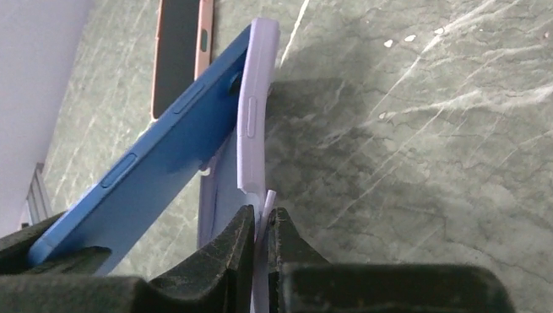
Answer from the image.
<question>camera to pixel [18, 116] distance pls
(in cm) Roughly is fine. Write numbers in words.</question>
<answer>sixty-two centimetres</answer>
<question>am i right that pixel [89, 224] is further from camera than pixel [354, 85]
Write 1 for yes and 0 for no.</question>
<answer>0</answer>
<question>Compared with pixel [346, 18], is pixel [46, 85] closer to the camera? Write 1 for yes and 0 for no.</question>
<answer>0</answer>
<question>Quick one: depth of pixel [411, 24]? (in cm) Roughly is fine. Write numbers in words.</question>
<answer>seventeen centimetres</answer>
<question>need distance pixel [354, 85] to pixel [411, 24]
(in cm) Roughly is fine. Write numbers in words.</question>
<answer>four centimetres</answer>
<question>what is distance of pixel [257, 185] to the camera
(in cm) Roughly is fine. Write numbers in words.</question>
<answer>fifteen centimetres</answer>
